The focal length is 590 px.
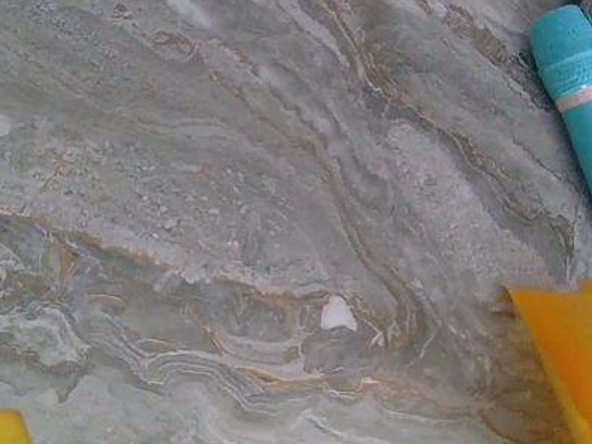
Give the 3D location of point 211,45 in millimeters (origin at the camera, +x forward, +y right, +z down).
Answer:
(309, -44, -93)

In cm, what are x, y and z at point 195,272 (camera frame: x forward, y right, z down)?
(27.2, -4.6, 2.3)

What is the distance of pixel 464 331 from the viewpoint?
34.0 cm

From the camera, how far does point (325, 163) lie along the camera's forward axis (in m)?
0.324

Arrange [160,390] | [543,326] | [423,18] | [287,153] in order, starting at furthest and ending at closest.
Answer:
[423,18] > [543,326] > [287,153] > [160,390]

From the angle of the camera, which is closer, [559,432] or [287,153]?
[287,153]

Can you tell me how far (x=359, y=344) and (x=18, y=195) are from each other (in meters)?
0.176

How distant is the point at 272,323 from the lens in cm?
28.4

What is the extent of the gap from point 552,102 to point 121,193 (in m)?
0.333

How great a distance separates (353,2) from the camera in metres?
0.366

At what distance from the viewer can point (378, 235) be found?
1.076 feet

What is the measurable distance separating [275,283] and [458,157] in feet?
0.523

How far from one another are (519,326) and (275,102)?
20.3 centimetres

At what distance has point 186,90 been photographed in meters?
0.295

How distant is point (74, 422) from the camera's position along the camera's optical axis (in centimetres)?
23.3

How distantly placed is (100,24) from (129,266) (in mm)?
118

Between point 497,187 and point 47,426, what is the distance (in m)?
0.296

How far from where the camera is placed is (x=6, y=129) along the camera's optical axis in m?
0.250

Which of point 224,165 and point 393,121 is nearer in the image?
point 224,165

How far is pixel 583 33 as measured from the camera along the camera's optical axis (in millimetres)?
409

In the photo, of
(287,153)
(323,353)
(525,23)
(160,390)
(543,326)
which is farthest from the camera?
(525,23)

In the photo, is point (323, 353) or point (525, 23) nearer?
point (323, 353)

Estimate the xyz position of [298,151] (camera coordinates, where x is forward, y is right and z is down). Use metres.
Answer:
(0.317, 0.001, -0.038)
